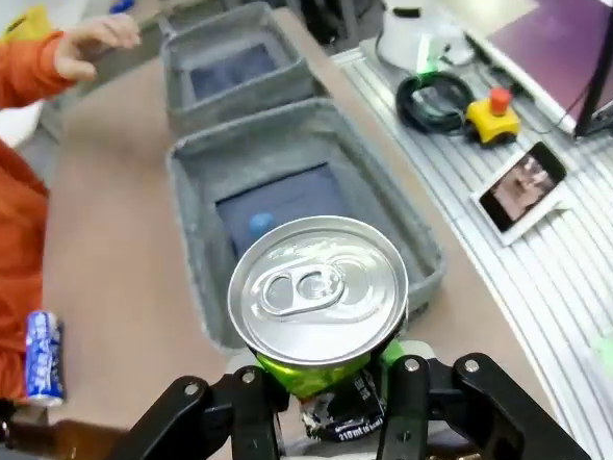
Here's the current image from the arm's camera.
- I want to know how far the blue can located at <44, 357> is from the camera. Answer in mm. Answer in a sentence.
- The camera's distance to the blue can located at <44, 357> comes out to 394 mm.
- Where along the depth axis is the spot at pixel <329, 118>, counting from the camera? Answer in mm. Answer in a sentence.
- The spot at pixel <329, 118> has a depth from the camera of 468 mm.
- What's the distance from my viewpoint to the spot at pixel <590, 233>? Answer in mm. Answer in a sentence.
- The estimated depth of the spot at pixel <590, 233> from the camera is 501 mm.
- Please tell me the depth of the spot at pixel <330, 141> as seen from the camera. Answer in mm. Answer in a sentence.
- The estimated depth of the spot at pixel <330, 141> from the camera is 491 mm.
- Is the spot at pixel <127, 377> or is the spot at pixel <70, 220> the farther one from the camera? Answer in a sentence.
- Between the spot at pixel <70, 220> and the spot at pixel <127, 377>, the one that lies farther from the camera is the spot at pixel <70, 220>.
